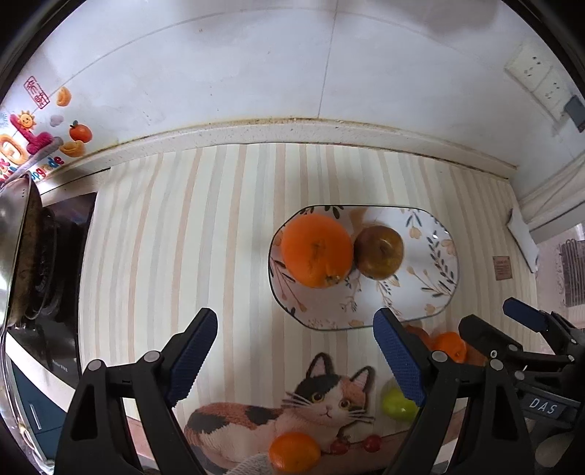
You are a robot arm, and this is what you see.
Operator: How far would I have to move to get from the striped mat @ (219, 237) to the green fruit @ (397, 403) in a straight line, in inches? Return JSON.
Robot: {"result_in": 12.7}
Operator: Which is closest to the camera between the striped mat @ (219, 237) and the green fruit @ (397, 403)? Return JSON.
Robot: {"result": "green fruit"}
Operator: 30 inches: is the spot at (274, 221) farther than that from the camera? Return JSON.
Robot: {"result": false}
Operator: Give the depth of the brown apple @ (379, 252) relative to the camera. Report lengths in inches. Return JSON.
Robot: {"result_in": 9.2}
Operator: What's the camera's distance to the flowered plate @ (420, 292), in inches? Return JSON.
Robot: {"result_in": 10.9}
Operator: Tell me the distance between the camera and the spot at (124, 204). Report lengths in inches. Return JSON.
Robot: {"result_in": 12.1}
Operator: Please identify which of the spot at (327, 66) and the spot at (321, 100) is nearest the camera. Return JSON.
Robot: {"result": "spot at (327, 66)"}
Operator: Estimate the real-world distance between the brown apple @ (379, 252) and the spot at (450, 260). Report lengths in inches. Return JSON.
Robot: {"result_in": 5.8}
